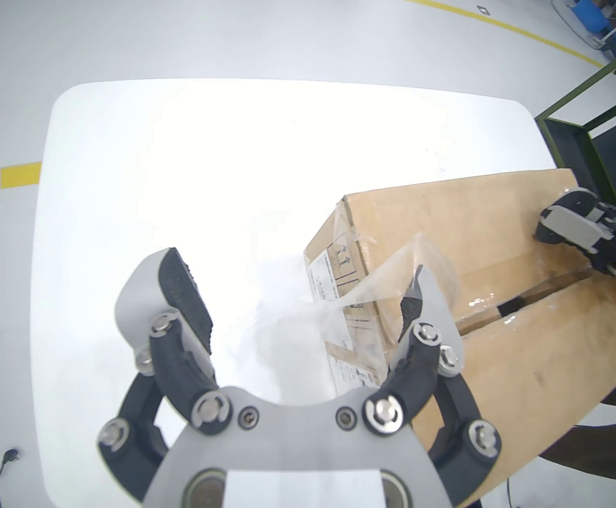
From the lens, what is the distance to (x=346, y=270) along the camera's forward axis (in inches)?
7.67

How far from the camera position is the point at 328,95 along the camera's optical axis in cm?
40.9

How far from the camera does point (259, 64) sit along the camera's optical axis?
118.0cm

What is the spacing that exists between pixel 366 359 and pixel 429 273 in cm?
10.8

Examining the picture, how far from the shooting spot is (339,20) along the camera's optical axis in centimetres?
138.8

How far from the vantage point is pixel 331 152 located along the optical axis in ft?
1.252

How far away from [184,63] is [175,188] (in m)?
1.244

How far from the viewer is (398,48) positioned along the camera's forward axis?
4.681 feet

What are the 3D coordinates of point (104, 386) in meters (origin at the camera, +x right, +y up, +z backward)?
(-0.226, -0.150, -0.250)

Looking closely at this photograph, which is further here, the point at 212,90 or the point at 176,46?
the point at 176,46

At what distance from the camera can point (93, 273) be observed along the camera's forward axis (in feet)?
0.900

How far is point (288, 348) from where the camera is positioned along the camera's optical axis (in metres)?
0.300

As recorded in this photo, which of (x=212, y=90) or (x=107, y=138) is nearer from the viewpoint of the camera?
(x=107, y=138)

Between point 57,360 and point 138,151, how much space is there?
0.946ft

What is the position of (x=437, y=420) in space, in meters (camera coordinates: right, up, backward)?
(0.094, -0.111, -0.148)

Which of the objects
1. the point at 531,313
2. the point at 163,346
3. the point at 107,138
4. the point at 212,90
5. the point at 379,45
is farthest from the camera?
the point at 379,45

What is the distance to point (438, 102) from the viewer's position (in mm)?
462

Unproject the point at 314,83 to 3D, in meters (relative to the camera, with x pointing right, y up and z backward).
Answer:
(0.029, 0.317, -0.409)

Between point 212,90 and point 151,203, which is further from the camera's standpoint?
point 212,90

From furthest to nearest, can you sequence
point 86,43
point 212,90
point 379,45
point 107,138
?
point 379,45
point 86,43
point 212,90
point 107,138

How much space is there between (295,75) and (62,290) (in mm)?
1417

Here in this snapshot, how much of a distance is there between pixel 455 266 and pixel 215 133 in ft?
1.198

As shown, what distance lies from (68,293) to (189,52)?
1428 millimetres
